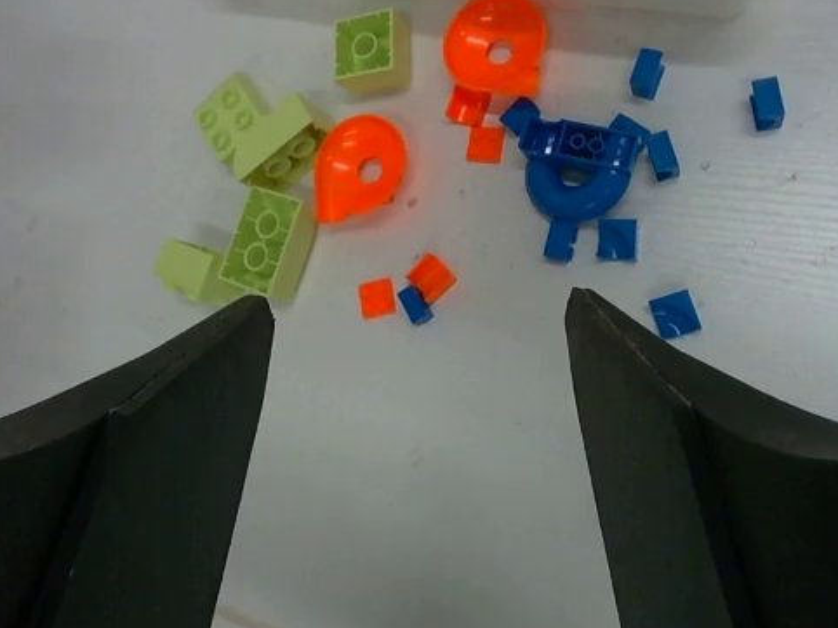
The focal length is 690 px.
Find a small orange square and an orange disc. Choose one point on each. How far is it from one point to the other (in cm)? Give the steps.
Small orange square: at (378, 293), depth: about 31.7 cm
Orange disc: at (494, 47), depth: about 32.4 cm
Difference in the image plane: about 12.7 cm
Depth difference = 32.4 - 31.7 = 0.7 cm
Straight-line distance = sqrt(difference in the image plane^2 + depth difference^2) = sqrt(12.7^2 + 0.7^2) = 12.7 cm
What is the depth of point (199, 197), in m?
0.370
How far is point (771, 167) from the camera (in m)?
0.270
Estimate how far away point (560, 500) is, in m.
0.271
